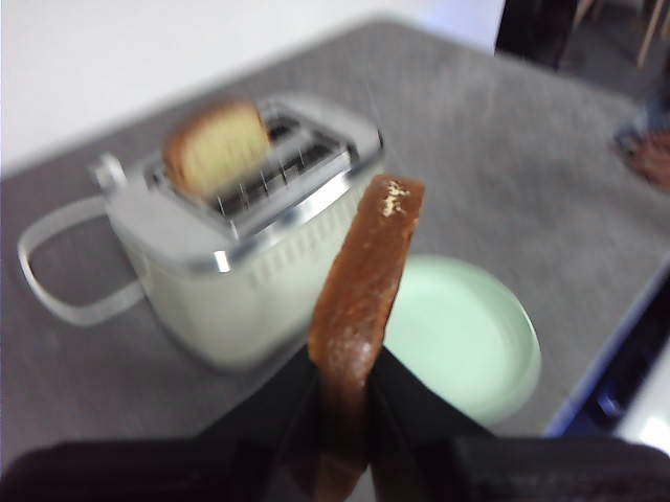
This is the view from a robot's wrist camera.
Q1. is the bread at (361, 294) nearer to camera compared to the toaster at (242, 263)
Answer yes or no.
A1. Yes

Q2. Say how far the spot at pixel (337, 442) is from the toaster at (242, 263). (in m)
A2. Approximately 0.270 meters

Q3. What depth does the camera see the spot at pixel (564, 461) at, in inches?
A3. Approximately 2.1 inches

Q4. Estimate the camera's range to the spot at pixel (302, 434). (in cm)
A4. Approximately 9.3 centimeters

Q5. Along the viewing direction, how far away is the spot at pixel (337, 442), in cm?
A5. Approximately 10.7 centimeters

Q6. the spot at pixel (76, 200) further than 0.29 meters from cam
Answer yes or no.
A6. Yes

